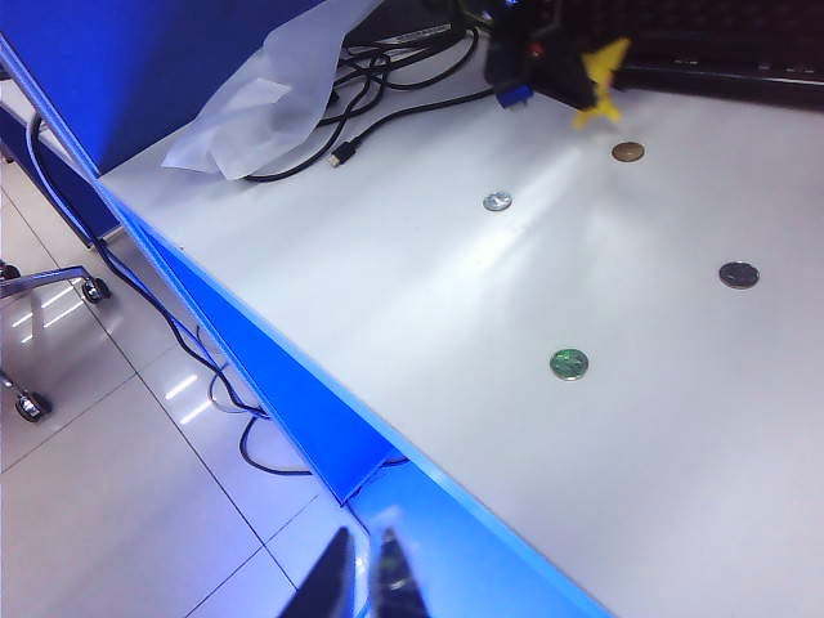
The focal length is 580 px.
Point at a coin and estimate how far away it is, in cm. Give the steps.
Location: (627, 151)
Edge pixels: (612, 152), (644, 152)
Size in pixels = 644 − 612 = 32 px
Actual size ≈ 2.0 cm
Depth = focal length × actual size ÷ size in pixels = 580 × 2.0 ÷ 32 = 36.2 cm
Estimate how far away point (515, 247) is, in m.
0.359
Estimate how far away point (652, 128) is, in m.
0.408
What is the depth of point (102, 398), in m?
1.402
